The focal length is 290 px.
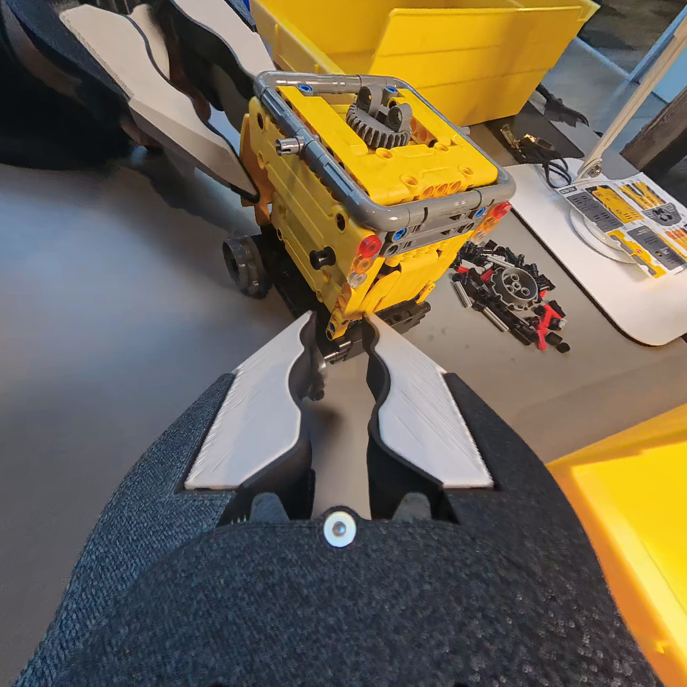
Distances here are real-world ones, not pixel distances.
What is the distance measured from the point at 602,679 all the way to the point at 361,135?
0.151m

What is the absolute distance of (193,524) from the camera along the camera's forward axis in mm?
56

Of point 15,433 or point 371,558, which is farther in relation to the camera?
point 15,433

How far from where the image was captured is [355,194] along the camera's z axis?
0.317ft

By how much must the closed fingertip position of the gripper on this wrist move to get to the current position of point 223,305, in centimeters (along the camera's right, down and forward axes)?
(-7.9, -1.1, 3.8)

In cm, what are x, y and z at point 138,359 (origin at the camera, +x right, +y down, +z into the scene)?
(-11.8, 0.9, 16.6)

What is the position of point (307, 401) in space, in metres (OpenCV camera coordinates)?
(-0.022, 0.034, 0.172)

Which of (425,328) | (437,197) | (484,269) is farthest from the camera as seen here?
(484,269)

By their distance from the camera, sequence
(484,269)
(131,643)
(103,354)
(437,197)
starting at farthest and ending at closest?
(484,269) → (103,354) → (437,197) → (131,643)

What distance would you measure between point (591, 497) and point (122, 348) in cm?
24.4

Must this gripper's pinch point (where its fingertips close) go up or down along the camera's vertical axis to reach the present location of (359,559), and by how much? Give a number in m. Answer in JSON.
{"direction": "down", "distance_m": 0.050}

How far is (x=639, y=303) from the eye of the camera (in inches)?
9.93

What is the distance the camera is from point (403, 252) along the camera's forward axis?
0.376ft

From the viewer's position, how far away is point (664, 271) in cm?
26.3

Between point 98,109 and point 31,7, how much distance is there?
40 mm

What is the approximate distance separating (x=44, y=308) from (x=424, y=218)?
0.218m

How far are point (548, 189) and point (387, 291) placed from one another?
0.978 feet

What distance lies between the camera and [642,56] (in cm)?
295.5

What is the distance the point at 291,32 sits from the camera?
27.0cm

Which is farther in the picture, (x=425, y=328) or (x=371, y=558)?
(x=425, y=328)

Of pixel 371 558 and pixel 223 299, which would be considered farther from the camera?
pixel 223 299

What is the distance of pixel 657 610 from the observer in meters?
0.105

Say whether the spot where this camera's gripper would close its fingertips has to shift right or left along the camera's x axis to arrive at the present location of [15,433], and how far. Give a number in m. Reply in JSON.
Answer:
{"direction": "left", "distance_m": 0.160}

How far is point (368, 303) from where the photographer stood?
0.458 feet

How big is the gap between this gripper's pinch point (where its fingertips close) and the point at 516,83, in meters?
0.384

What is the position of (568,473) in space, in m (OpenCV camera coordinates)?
(0.098, 0.057, 0.125)

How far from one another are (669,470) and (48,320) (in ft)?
1.296
